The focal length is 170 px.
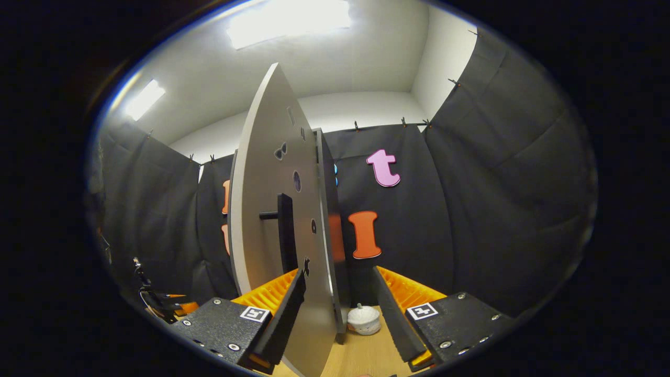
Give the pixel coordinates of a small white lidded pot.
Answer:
[364, 320]

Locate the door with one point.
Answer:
(272,219)

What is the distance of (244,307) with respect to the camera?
0.180 feet
